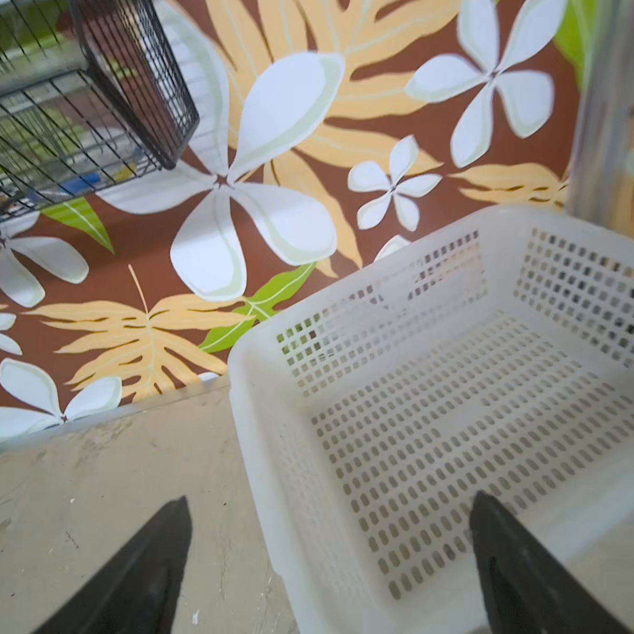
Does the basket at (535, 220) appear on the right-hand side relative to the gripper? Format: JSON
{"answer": true}
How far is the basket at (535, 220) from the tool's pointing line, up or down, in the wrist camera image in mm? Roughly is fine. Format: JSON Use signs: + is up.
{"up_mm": 4}
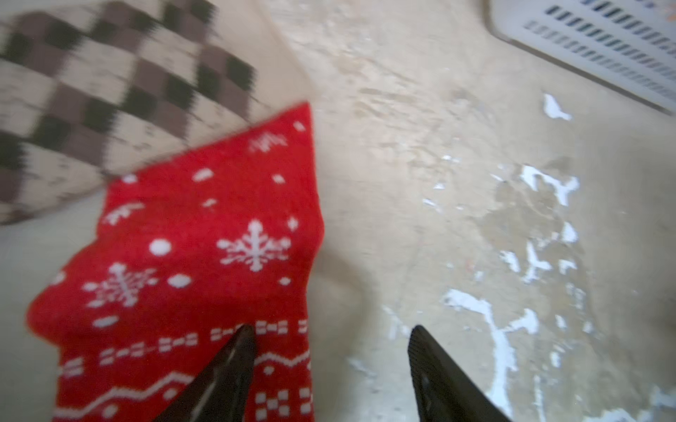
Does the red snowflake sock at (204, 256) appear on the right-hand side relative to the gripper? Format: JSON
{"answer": false}
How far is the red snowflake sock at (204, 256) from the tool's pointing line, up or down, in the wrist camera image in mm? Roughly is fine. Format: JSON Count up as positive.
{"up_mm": 33}
